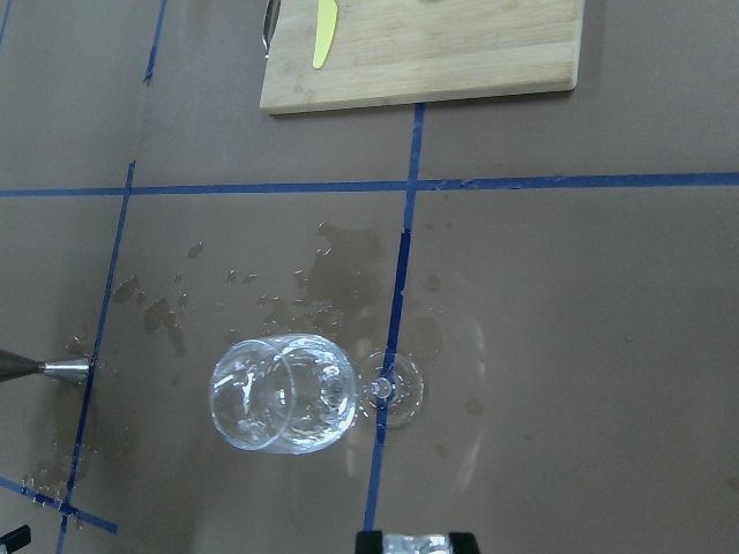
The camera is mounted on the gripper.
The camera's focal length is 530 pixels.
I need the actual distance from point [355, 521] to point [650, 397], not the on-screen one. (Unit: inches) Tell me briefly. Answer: roughly 10.6 in
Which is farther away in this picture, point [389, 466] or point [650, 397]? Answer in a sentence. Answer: My answer is point [389, 466].
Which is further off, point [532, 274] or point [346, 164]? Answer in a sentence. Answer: My answer is point [346, 164].
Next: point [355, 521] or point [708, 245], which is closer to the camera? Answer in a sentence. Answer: Point [708, 245] sits closer.
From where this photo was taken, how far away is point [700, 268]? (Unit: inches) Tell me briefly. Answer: 15.4 in or so.
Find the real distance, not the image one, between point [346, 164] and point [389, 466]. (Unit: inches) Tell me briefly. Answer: Roughly 11.6 in.
